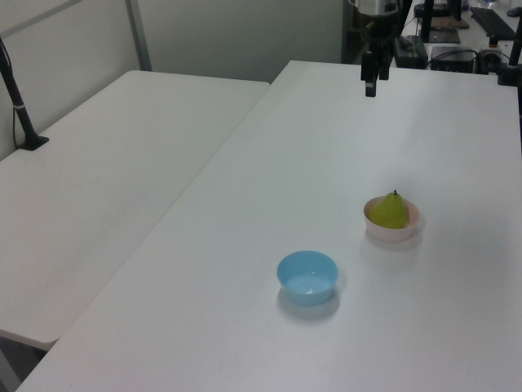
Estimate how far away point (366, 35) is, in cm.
101.6
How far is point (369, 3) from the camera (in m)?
0.97
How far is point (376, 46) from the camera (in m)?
1.02
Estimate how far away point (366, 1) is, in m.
0.97
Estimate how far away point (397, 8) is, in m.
0.97
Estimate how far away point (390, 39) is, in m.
1.01
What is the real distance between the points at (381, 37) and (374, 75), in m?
0.08
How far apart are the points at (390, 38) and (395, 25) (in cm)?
2.6
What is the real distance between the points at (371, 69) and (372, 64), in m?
0.01
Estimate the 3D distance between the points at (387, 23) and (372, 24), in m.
0.03
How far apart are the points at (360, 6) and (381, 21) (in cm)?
5.0
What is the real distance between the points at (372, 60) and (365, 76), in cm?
4.9
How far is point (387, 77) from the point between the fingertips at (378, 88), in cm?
4.4
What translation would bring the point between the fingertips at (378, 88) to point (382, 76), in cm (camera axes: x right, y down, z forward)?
1.5, -3.3, 2.6
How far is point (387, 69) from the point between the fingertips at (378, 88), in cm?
5.3
